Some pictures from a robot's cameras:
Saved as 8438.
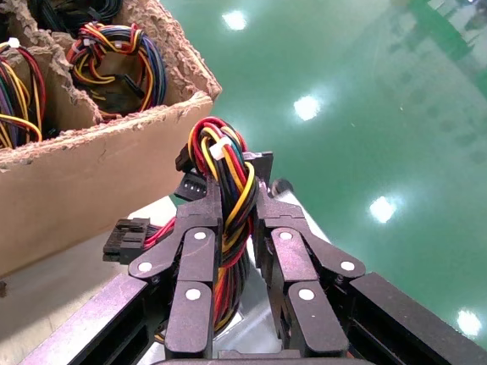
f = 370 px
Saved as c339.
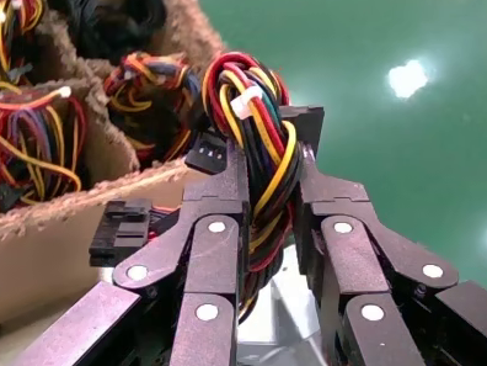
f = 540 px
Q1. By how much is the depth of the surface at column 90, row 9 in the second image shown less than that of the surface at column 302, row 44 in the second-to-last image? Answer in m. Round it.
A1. 1.8

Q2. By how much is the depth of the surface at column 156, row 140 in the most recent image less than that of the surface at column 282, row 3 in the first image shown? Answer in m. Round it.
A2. 1.8

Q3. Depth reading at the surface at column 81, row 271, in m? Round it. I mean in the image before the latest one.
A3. 0.4

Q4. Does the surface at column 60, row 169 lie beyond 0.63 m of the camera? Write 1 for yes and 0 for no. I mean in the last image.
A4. 0

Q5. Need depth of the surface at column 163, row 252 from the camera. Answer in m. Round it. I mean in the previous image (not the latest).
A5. 0.1

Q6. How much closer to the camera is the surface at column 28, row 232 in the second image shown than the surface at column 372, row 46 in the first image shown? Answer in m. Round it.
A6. 2.2

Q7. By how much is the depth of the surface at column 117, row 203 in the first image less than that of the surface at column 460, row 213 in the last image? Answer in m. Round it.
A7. 1.4

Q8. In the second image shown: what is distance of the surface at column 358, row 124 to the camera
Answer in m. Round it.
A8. 1.7

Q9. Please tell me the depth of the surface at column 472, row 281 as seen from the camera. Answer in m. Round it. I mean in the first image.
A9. 1.7

